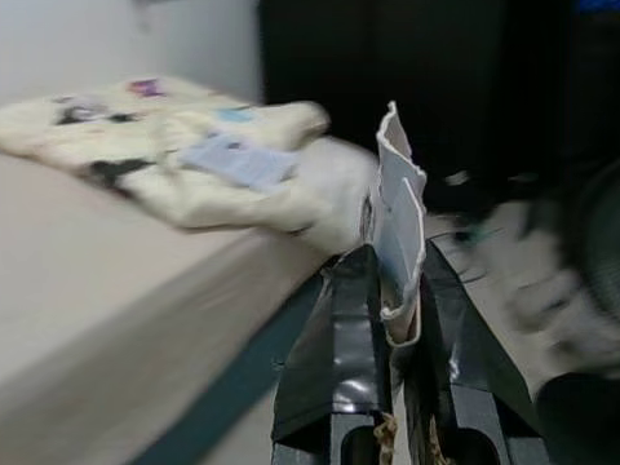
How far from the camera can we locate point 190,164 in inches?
40.09

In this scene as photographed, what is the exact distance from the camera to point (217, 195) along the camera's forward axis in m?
0.952

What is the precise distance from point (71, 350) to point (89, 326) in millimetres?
41

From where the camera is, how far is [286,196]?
98.7cm

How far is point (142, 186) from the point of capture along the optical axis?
1016 mm

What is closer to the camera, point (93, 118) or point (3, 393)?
point (3, 393)

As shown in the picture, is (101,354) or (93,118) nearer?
(101,354)

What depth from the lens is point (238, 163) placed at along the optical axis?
1028 mm

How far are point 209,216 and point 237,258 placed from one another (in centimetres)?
9.1

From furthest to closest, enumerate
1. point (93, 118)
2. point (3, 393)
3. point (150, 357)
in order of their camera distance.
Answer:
point (93, 118), point (150, 357), point (3, 393)

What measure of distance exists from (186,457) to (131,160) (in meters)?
0.590

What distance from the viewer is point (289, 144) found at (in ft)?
3.845

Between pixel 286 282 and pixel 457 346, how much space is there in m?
0.995

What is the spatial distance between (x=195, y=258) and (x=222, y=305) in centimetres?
10.1

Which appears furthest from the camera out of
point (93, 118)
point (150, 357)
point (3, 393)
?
point (93, 118)

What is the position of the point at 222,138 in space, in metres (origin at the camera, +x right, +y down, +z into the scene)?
(-0.181, -0.195, 1.085)

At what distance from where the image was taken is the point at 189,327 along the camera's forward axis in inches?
34.69

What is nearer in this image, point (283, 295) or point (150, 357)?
point (150, 357)

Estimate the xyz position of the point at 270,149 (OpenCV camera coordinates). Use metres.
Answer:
(-0.083, -0.175, 1.095)

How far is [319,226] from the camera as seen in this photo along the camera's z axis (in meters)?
1.021

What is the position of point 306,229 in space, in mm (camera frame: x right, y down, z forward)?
(-6, -7, 1011)

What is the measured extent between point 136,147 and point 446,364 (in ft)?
3.838

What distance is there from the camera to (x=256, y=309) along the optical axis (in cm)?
100.3
